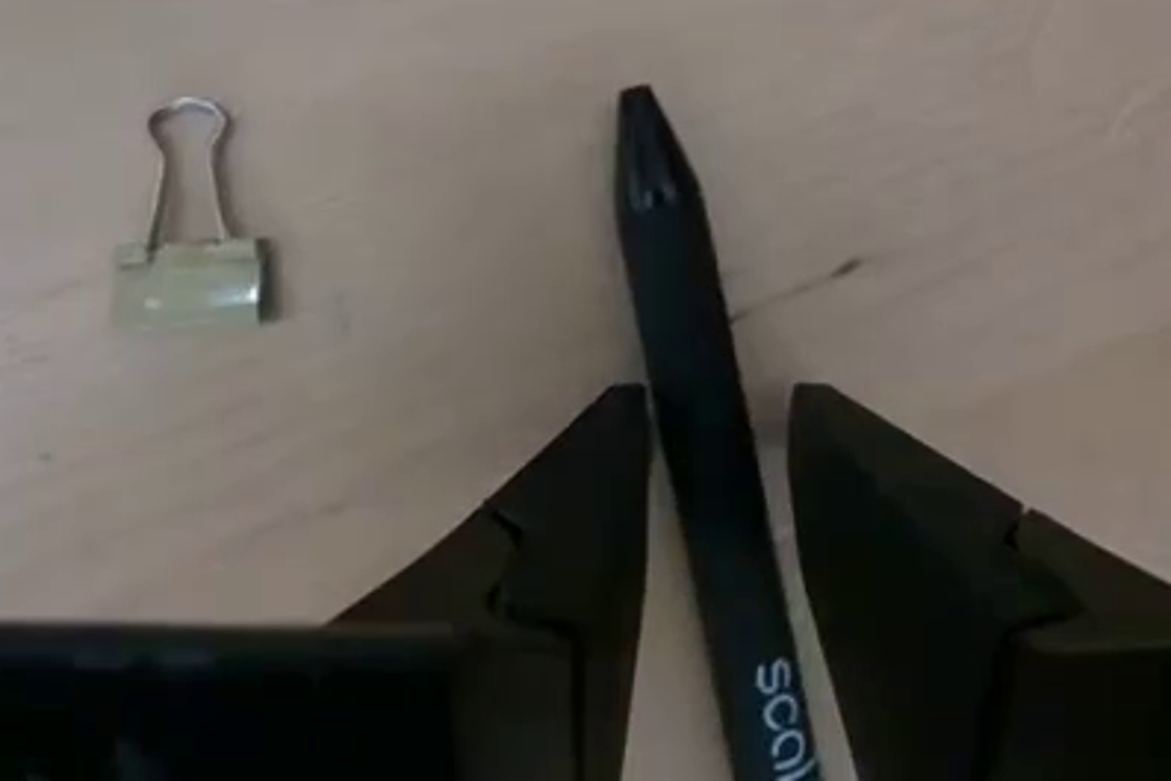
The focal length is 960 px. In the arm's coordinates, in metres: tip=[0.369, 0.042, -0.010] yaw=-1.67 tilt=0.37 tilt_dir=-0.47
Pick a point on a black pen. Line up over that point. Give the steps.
Black pen: pixel (682, 310)
Spot straight below the gripper: (689, 427)
Offset right in the picture ≈ -0.002 m
Offset up in the picture ≈ 0.014 m
Picture right, in the arm's axes = (cos(yaw), sin(yaw)) = (cos(-1.67), sin(-1.67)) = (-0.099, -0.995)
Picture up, in the arm's axes = (-sin(yaw), cos(yaw)) = (0.995, -0.099)
Move = offset right × picture right + offset up × picture up = -0.002 × (-0.099, -0.995) + 0.014 × (0.995, -0.099) = (0.014, 0.001) m
Goal = tip + move = (0.369, 0.042) + (0.014, 0.001) = (0.383, 0.043) m
Length of the move = √(0.014² + 0.001²) = 0.014 m
Lined up already (within 0.02 m)? 0.014 < 0.02, so yes
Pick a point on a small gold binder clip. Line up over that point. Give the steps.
Small gold binder clip: pixel (184, 281)
Spot straight below the gripper: (689, 427)
Offset right in the picture ≈ -0.056 m
Offset up in the picture ≈ 0.017 m
Picture right, in the arm's axes = (cos(yaw), sin(yaw)) = (cos(-1.67), sin(-1.67)) = (-0.099, -0.995)
Picture up, in the arm's axes = (-sin(yaw), cos(yaw)) = (0.995, -0.099)
Move = offset right × picture right + offset up × picture up = -0.056 × (-0.099, -0.995) + 0.017 × (0.995, -0.099) = (0.022, 0.054) m
Goal = tip + move = (0.369, 0.042) + (0.022, 0.054) = (0.391, 0.096) m
Length of the move = √(0.022² + 0.054²) = 0.058 m
Lined up already (within 0.02 m)? 0.058 ≥ 0.02, so no
